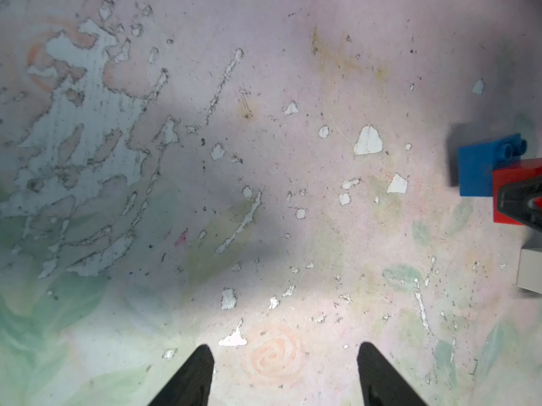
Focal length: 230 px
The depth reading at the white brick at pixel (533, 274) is 7.2 in.
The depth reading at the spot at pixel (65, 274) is 4.5 in.
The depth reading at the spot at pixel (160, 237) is 4.8 in.
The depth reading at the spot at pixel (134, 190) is 4.6 in.
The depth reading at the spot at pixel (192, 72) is 4.8 in.
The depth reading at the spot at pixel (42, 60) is 4.3 in.
